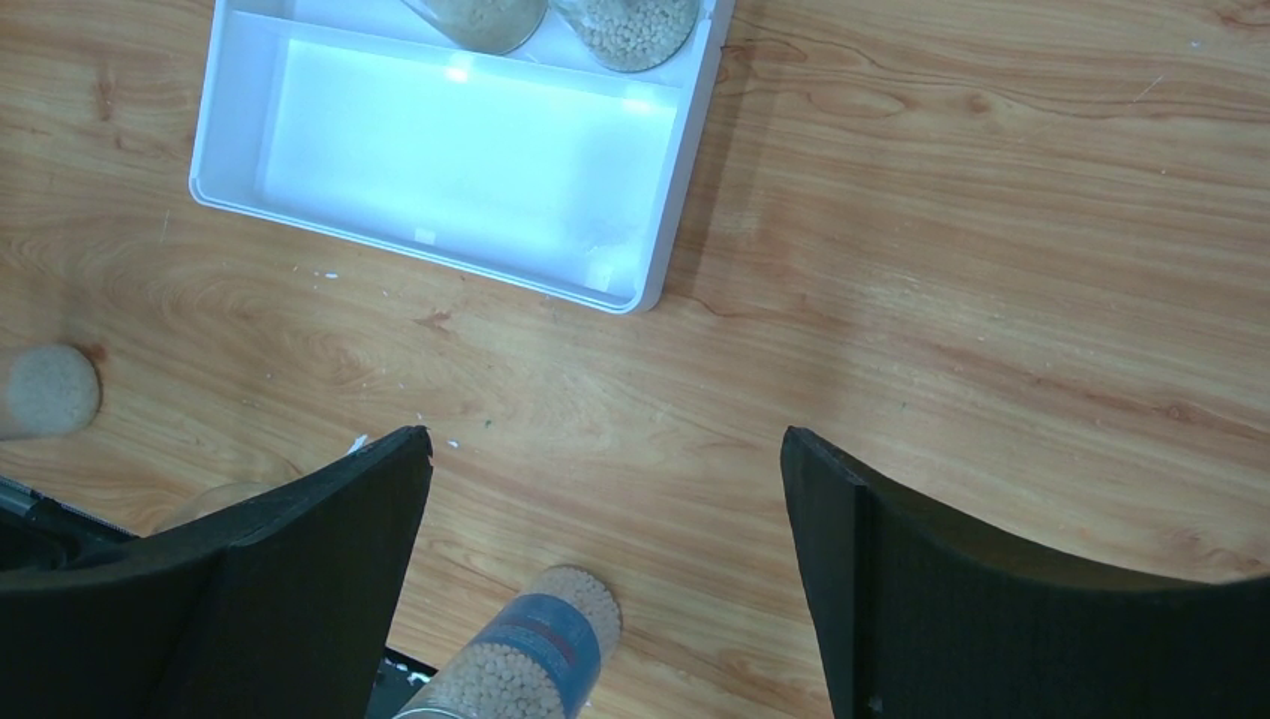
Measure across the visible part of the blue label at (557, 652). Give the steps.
Real size ≈ 5.4 cm
Edge pixels: (503, 610), (594, 681)
Size in the image = √((594 − 503)² + (681 − 610)²) = 115 px
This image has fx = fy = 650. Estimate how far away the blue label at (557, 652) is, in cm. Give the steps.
Depth = focal length × real size / size in the image = 650 × 5.4 / 115 = 30.5 cm
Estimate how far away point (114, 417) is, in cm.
43.7
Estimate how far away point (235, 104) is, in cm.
36.2
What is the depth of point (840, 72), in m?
0.303
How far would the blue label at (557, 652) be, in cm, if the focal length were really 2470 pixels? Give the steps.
Depth = focal length × real size / size in the image = 2470 × 5.4 / 115 = 116.0 cm
